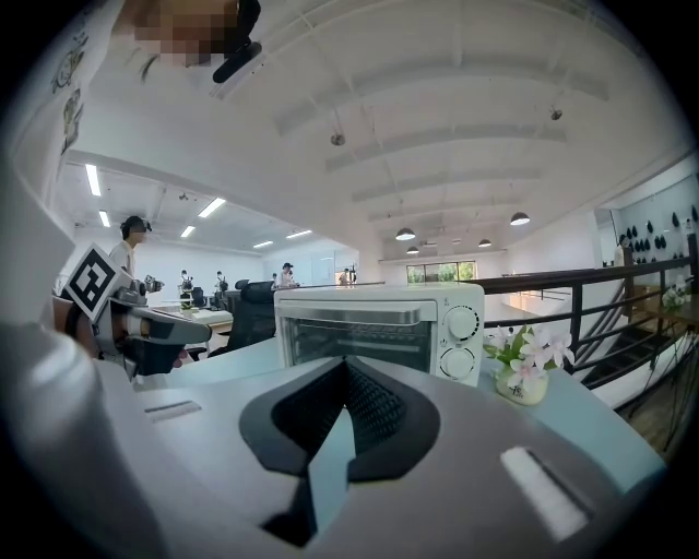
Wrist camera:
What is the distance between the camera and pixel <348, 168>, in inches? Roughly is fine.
130 inches.
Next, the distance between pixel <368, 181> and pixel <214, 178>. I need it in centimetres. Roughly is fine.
333 centimetres.
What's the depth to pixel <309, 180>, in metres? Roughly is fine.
3.06 metres.
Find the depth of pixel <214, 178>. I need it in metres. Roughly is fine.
1.43 metres.
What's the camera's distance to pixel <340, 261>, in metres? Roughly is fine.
5.41 metres.
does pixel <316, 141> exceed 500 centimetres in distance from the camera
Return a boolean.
False
